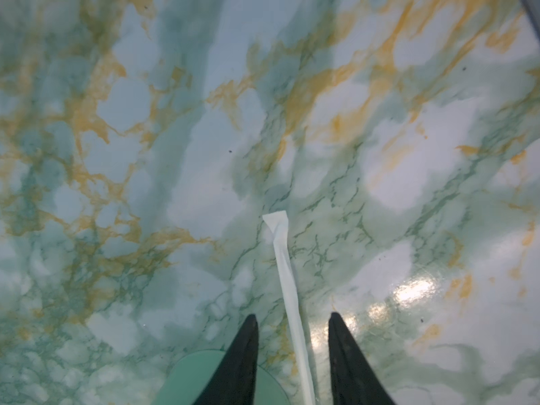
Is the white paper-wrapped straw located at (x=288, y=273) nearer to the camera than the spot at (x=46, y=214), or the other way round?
the white paper-wrapped straw located at (x=288, y=273)
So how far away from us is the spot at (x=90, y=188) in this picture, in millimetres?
152 mm
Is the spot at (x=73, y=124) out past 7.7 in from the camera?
no
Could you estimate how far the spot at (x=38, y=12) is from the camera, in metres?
0.129 m
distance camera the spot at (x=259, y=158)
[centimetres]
12.2 cm
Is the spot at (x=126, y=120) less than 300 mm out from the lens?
yes
